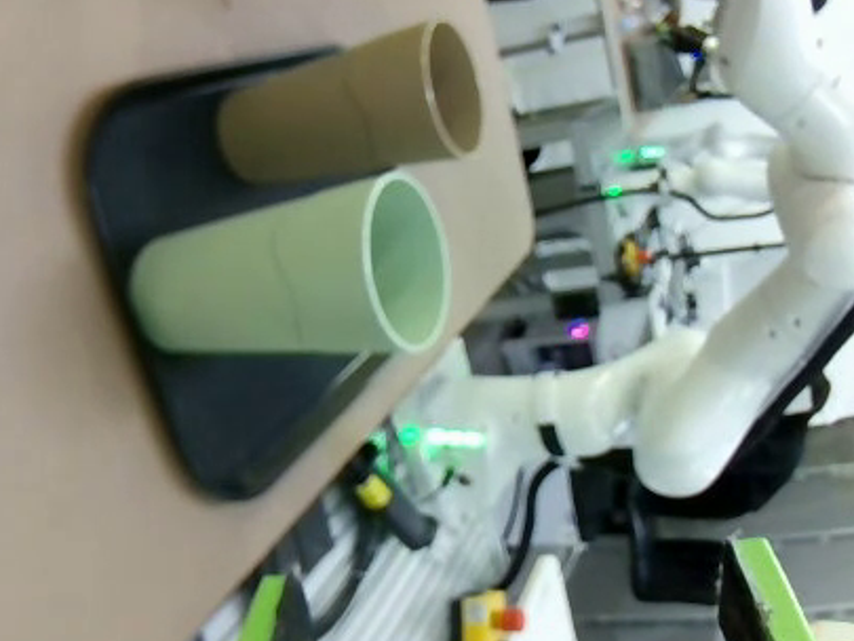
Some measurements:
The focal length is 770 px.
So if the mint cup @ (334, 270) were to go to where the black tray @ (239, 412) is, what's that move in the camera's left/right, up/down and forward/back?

Left by 3.4 inches, down by 3.4 inches, forward by 5.7 inches

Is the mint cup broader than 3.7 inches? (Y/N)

N

